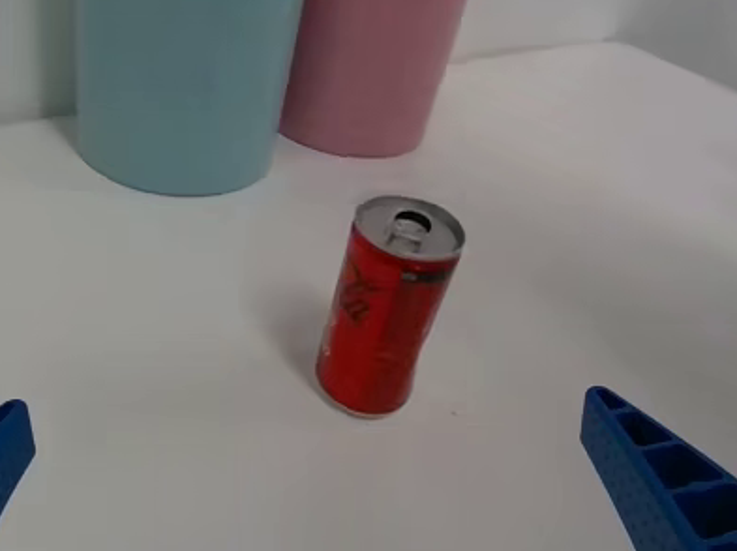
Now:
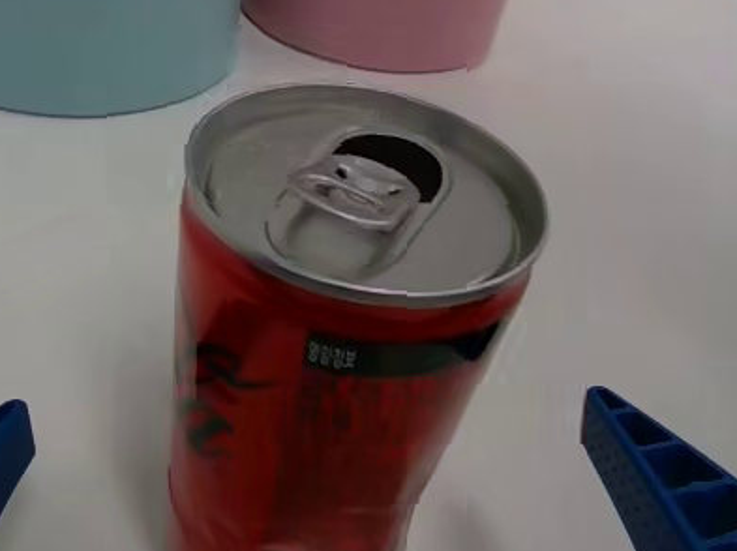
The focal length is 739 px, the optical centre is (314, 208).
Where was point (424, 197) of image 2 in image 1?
[427, 231]
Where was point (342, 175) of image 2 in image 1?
[401, 225]
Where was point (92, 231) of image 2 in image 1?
[228, 260]
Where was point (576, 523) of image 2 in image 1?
[482, 371]
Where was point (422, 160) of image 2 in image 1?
[424, 219]
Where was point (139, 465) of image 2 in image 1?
[292, 358]
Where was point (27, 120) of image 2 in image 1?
[165, 201]
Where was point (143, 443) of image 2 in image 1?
[290, 350]
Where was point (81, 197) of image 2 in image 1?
[214, 243]
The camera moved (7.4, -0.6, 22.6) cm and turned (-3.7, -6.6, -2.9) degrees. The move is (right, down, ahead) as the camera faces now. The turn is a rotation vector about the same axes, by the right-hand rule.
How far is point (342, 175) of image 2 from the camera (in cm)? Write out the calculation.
Match in image 1: (401, 225)
Lens distortion: small
Without the rotation = (401, 225) rotated by (3.7, 6.6, 2.9) degrees = (489, 184)
Parallax in x = 489 - 342 = 147 px
Pixels from centre = 489 - 314 = 175 px
Depth = (focal length * move right - pixels from centre * move ahead) / parallax = (739 * 7.4 - 175 * 22.6) / 147 = (5468.6 - 3955) / 147 = 1513.6 / 147 = 10.3 cm
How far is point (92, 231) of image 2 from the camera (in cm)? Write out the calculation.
Match in image 1: (228, 260)
Lens distortion: small
Without the rotation = (228, 260) rotated by (3.7, 6.6, 2.9) degrees = (312, 210)
Parallax in x = 312 - 92 = 220 px
Pixels from centre = 312 - 314 = -2 px
Depth = (focal length * move right - pixels from centre * move ahead) / parallax = (739 * 7.4 - (-2) * 22.6) / 220 = (5468.6 - (-45.2)) / 220 = 5513.8 / 220 = 25.1 cm
